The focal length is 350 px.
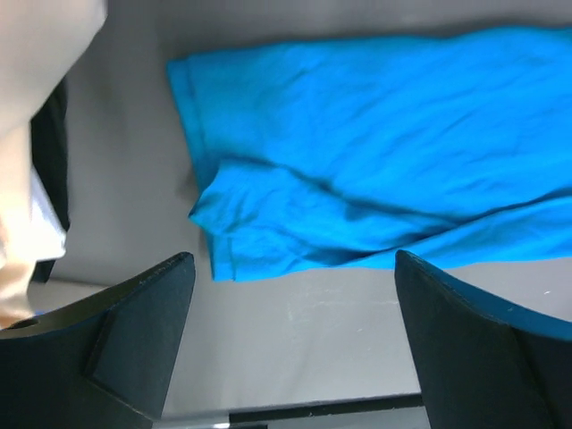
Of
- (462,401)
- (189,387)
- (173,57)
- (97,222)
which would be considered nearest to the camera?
(462,401)

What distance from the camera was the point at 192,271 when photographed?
14.6 cm

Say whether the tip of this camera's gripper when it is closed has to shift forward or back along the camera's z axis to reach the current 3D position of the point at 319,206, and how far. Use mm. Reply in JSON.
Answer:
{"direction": "forward", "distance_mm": 68}

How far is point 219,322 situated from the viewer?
0.297 meters

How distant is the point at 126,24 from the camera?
157mm

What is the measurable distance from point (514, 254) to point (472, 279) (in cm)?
6.0

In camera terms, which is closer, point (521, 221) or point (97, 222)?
point (97, 222)

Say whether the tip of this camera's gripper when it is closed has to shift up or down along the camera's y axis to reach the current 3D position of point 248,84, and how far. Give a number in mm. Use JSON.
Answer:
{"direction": "up", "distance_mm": 84}

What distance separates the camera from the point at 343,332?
0.336m

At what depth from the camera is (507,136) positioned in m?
0.217

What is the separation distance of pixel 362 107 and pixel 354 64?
0.025 m

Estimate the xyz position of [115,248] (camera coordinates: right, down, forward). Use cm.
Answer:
(-11.7, 2.2, 23.2)

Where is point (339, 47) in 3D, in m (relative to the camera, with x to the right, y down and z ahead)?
(0.024, -0.082, 0.171)

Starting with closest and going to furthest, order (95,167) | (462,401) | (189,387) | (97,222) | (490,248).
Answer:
(462,401) < (95,167) < (97,222) < (490,248) < (189,387)

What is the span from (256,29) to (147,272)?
4.84 inches

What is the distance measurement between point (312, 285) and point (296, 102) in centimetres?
15.6

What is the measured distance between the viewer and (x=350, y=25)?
171 millimetres

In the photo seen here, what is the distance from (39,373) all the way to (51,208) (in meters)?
0.148

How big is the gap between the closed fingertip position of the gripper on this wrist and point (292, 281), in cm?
13.4

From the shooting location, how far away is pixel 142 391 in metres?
0.098

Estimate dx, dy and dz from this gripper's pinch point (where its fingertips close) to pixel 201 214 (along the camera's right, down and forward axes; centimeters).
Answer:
(-5.3, -1.9, 5.3)

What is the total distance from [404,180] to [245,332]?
0.190 metres

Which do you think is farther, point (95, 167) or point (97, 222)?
point (97, 222)

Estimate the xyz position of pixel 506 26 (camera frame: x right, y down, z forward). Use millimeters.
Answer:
(110, -96, 176)

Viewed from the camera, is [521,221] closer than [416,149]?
No

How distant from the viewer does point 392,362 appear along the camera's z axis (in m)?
0.390

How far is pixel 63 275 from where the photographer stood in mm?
240
